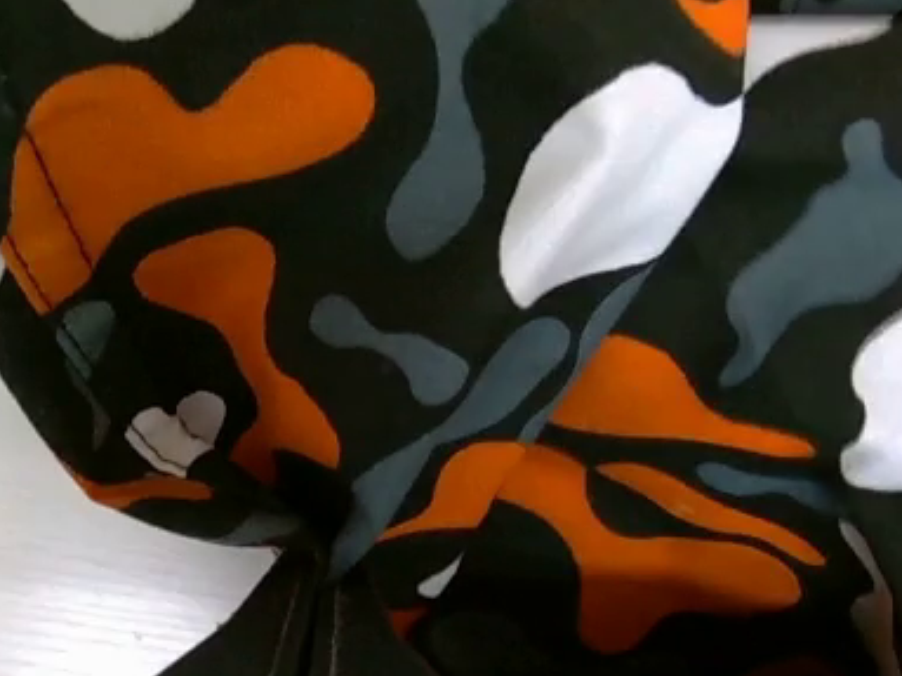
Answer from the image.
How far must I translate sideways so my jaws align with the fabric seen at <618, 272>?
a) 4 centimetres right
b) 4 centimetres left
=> a
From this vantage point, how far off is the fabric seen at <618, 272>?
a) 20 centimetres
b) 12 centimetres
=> b
